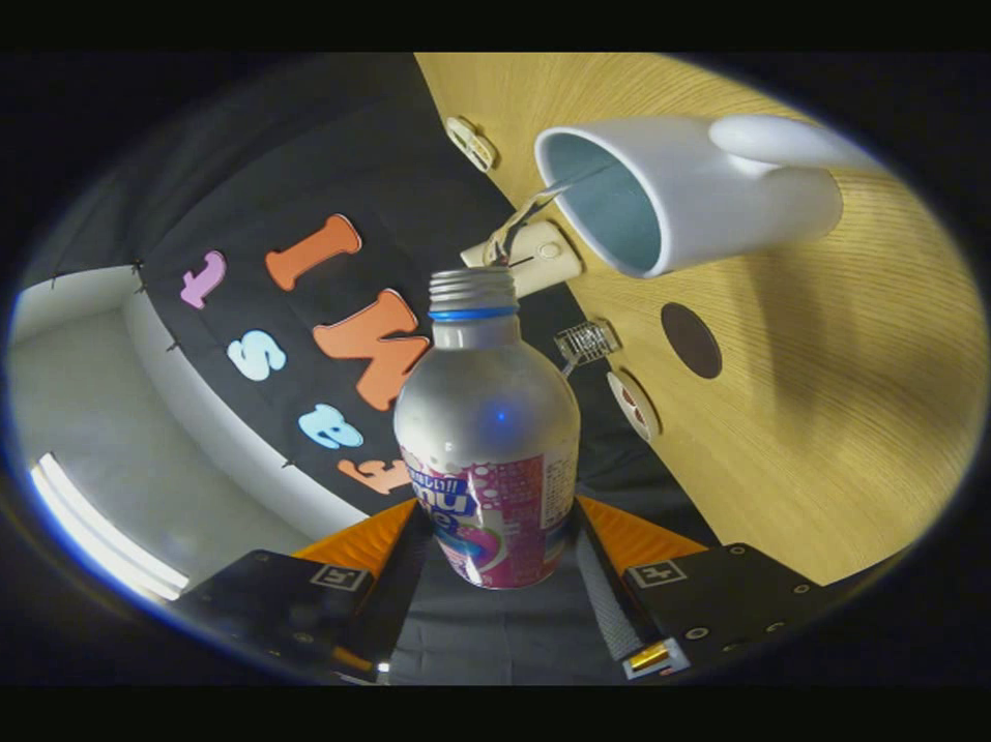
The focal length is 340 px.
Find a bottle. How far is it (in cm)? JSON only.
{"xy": [486, 417], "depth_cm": 9.7}
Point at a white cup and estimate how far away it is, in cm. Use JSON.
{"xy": [711, 189], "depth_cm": 6.1}
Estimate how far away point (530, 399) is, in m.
0.101
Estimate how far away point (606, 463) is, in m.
1.085
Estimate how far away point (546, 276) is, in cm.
48.9
